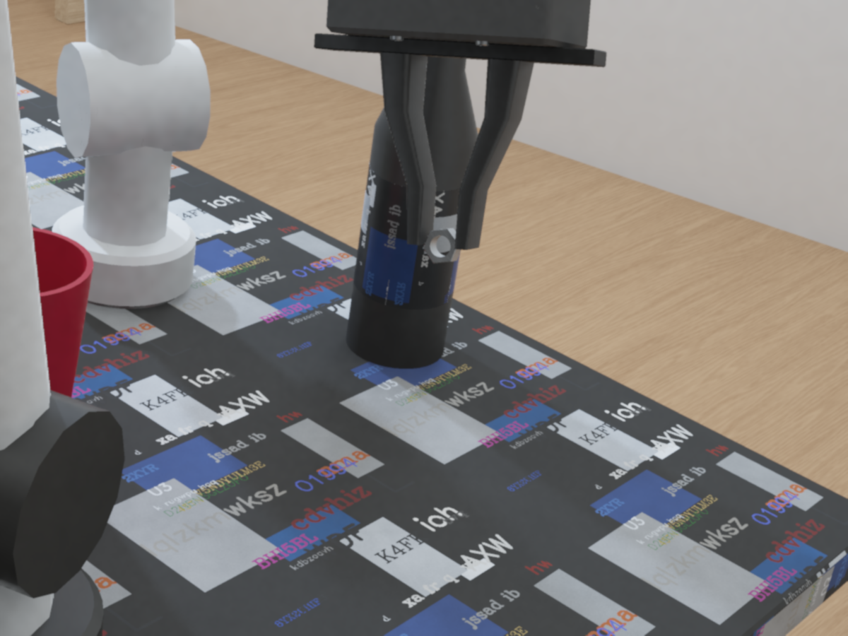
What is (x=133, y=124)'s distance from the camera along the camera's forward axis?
89.2 cm

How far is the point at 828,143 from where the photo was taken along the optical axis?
11.583ft

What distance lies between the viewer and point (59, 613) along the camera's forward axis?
635 millimetres

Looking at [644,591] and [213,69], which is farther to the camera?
[213,69]

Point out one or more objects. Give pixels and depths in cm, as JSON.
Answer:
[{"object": "nut", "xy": [432, 248], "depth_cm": 61.3}]

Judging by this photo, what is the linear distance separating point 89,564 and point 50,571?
0.130 m

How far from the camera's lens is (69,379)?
753 millimetres

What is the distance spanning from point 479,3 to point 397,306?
1.166 ft

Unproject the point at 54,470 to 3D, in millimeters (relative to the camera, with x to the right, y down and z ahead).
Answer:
(-135, 56, 571)

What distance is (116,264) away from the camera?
923 mm

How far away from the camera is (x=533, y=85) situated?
3856 mm

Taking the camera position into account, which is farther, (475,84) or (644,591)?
(475,84)

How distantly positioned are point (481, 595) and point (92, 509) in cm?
21.2

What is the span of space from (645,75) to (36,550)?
10.692 ft

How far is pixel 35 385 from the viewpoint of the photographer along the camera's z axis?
566mm

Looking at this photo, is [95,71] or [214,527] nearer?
[214,527]

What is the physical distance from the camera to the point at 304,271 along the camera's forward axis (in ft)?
3.350

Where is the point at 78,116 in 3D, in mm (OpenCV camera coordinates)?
(-199, -115, 898)
